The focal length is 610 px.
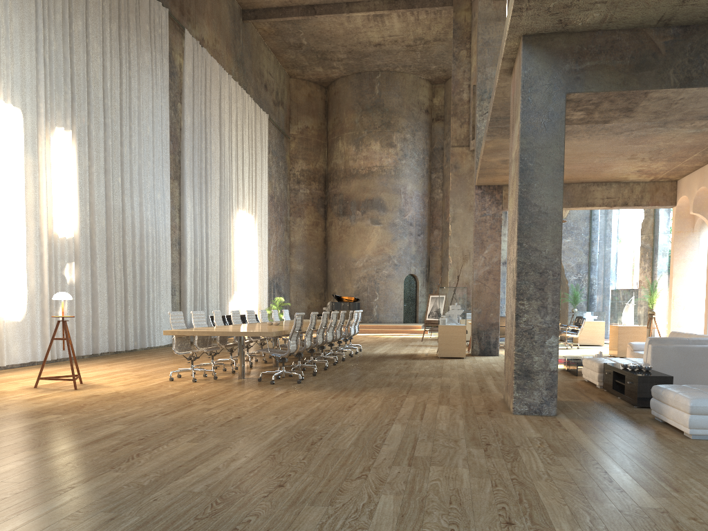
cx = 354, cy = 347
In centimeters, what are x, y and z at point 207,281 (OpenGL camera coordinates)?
(-443, 202, -1841)

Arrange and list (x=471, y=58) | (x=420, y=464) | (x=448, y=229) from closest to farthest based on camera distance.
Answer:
(x=420, y=464) < (x=471, y=58) < (x=448, y=229)

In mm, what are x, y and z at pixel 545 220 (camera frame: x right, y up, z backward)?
(1947, 1298, -6189)

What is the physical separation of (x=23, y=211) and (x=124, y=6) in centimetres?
616

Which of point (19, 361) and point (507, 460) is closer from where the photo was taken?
point (507, 460)

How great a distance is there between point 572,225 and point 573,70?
47.2 feet

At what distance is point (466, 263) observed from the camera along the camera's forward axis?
67.8ft

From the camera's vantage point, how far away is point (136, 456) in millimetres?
4493

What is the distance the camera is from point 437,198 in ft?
94.8

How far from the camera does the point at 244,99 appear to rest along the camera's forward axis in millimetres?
21326

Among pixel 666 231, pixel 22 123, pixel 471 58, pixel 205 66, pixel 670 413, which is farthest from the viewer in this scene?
pixel 666 231

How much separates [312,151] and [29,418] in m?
24.8

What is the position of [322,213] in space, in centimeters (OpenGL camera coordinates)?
(-152, 646, -2935)

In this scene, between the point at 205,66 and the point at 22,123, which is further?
the point at 205,66

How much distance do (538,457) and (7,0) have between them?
11.1 m

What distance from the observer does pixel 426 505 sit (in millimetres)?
3442

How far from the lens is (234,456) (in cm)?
451

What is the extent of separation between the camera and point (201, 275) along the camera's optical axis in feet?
59.1

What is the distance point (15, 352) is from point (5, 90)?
4.34 meters

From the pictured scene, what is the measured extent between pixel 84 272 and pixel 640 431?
1075 centimetres

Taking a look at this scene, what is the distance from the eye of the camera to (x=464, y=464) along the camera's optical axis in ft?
14.2

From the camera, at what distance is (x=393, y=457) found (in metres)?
4.52

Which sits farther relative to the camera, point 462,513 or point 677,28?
point 677,28
